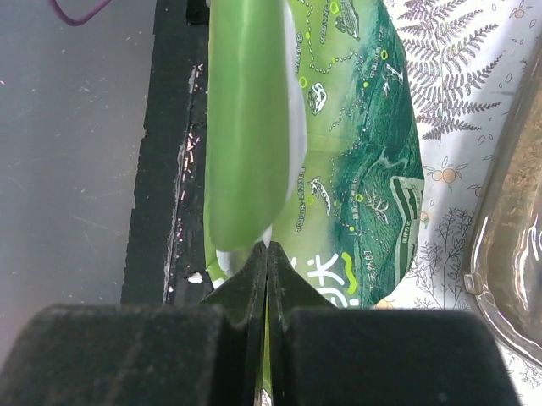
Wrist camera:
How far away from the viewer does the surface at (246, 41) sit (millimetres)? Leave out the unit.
123
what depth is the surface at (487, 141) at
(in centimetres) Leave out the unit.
29.1
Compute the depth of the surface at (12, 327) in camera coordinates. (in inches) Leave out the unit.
16.0
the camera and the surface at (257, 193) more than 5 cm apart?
Yes.
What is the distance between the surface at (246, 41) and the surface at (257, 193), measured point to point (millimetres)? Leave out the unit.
57
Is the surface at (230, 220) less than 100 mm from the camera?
No.
